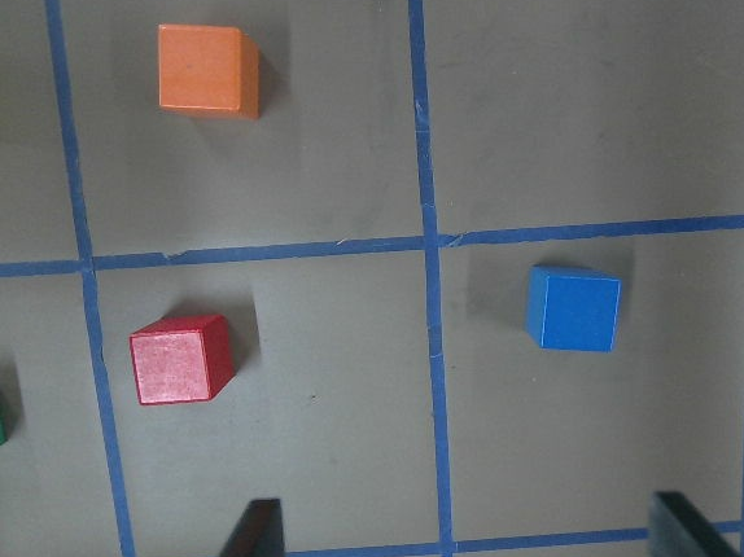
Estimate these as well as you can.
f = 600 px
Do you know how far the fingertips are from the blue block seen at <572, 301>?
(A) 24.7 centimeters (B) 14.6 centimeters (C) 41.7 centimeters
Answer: (A) 24.7 centimeters
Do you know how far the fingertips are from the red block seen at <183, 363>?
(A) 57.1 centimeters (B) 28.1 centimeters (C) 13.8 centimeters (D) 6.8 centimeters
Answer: (B) 28.1 centimeters
